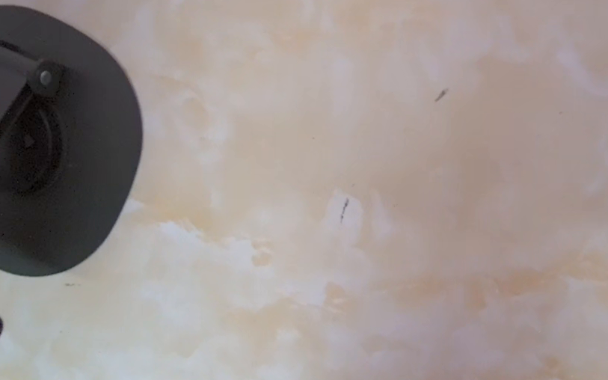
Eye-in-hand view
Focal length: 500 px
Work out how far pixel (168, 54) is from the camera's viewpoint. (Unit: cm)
18.1 centimeters

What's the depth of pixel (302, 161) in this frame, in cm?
17.2 centimeters

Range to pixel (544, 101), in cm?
15.8 centimeters

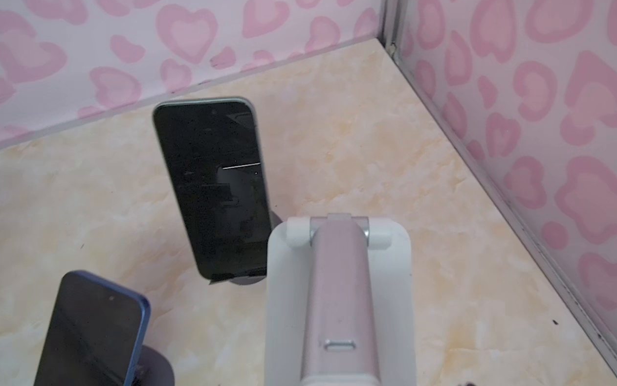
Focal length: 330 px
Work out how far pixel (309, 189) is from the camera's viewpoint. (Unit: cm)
39.0 centimeters

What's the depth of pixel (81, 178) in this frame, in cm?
41.9 centimeters

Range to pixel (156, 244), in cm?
36.7 centimeters

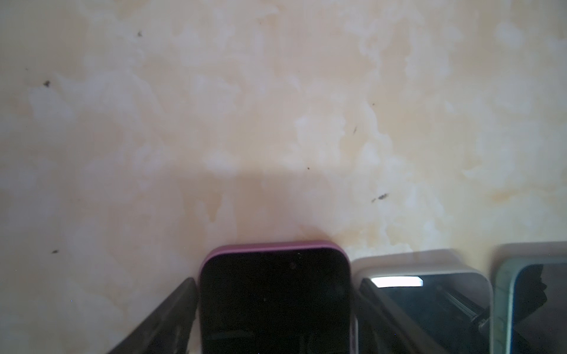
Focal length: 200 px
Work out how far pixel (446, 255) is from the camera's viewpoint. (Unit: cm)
11.1 centimeters

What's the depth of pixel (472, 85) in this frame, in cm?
11.0 centimeters

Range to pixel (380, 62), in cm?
10.5 centimeters

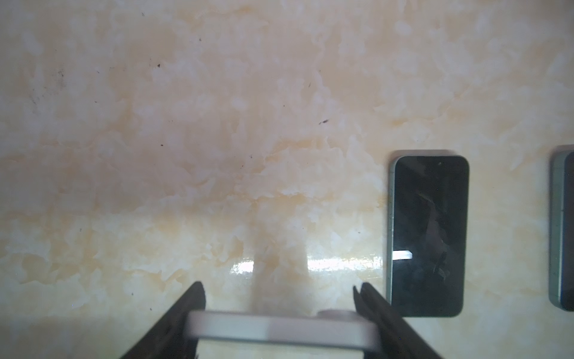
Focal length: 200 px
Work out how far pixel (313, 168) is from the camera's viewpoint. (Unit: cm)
19.8 centimeters

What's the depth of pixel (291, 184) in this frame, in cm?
19.8 centimeters

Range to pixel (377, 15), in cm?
19.6 centimeters

